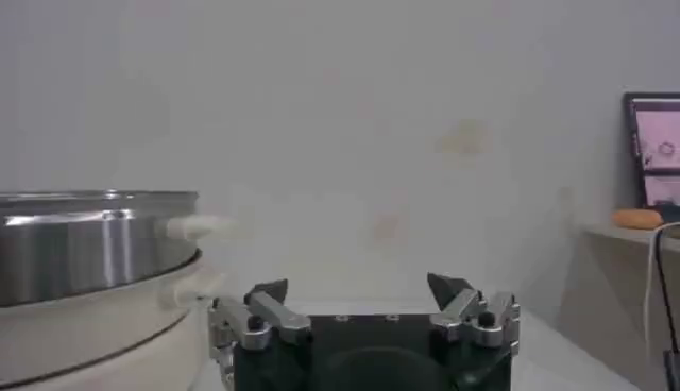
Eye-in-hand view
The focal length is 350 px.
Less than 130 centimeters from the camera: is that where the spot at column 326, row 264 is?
Yes.

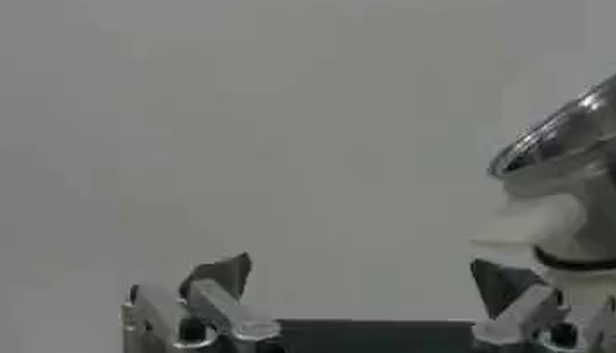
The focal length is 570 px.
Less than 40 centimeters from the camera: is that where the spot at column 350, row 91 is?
No.

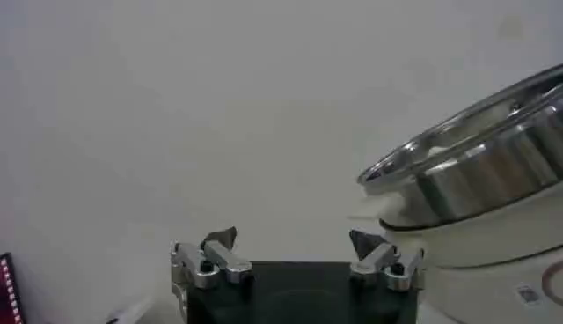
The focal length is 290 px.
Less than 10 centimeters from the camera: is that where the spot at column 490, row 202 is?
No.

